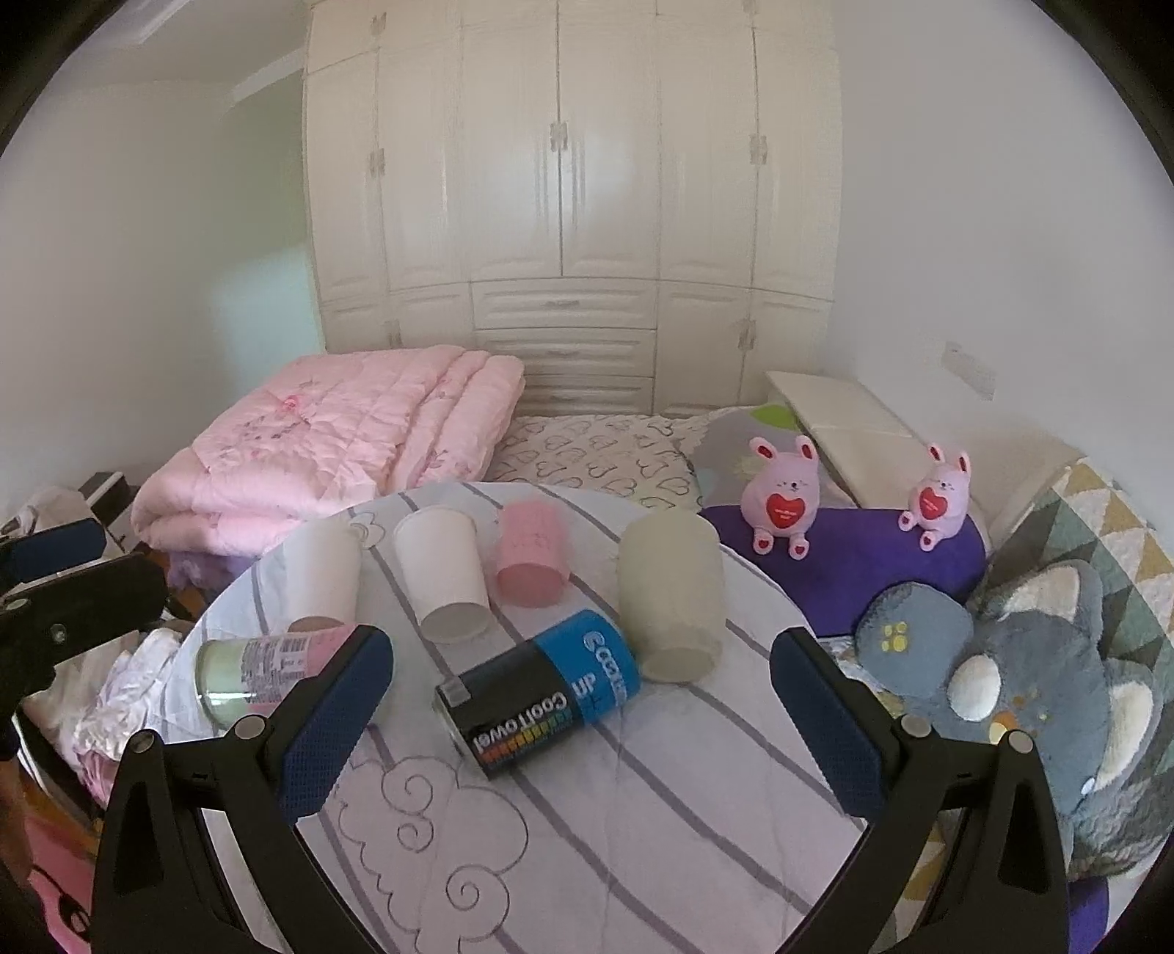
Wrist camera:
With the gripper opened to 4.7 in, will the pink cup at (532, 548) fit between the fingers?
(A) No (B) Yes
(B)
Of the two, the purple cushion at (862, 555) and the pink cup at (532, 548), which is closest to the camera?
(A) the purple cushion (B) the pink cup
(B)
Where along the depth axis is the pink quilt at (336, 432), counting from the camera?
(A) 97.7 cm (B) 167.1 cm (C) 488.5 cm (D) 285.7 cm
(A)
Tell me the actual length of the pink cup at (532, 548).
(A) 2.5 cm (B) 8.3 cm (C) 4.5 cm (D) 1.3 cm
(B)
